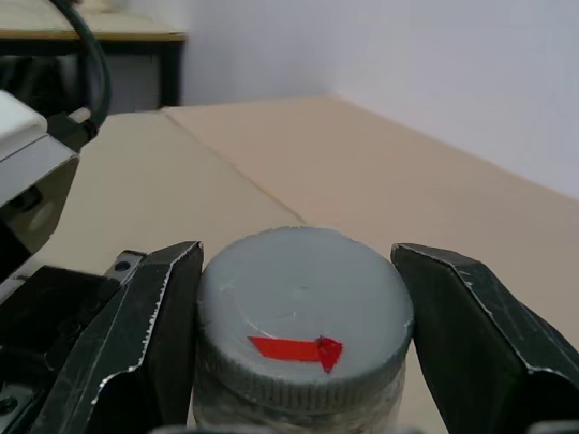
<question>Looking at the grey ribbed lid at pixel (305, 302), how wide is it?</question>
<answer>Roughly 4.1 centimeters.</answer>
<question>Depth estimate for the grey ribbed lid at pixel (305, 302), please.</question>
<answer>Roughly 8.4 centimeters.</answer>
